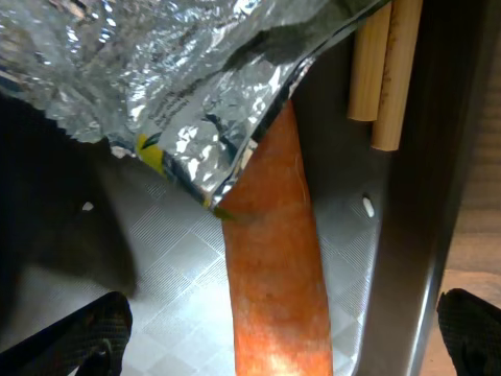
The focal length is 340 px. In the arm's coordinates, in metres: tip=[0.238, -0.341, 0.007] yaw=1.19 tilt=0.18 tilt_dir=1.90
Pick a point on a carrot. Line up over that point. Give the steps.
Carrot: at (275, 264)
Where the gripper would land: (282, 308)
Gap right in the image ≈ -0.003 m
Gap up in the image ≈ 0.023 m
Image right, in the arm's axes = (cos(yaw), sin(yaw)) = (cos(1.19), sin(1.19)) = (0.372, 0.928)
Image up, in the arm's axes = (-sin(yaw), cos(yaw)) = (-0.928, 0.372)
Move = gap right * image right + gap up * image up = -0.003 * (0.372, 0.928) + 0.023 * (-0.928, 0.372) = (-0.022, 0.006) m
Target = tip + move = (0.238, -0.341) + (-0.022, 0.006) = (0.216, -0.335) m
Distance to move = sqrt((-0.022)^2 + 0.006^2) = 0.023 m
Lined up before moving (within 0.02 m)? 0.023 >= 0.02, so no
